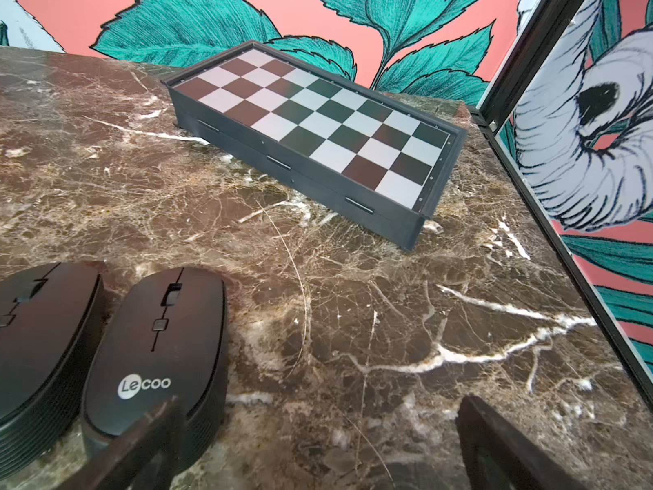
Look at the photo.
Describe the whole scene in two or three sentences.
A brown marble-patterned surface with white veins holds a folded chessboard case near the back and two dark computer mice at the left. Behind it is a pink backdrop with teal leaves and part of a white, curling illustrated shape. Dark gripper tips poke in at the bottom edge.
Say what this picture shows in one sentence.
Two black computer mice and a folded chessboard case sit on a brown marble-patterned surface.
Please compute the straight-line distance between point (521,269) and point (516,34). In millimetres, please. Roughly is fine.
319 millimetres
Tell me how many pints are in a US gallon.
8 pints
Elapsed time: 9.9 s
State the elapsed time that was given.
The elapsed time is 9.9 s.
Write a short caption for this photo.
Mice and chessboard on marble
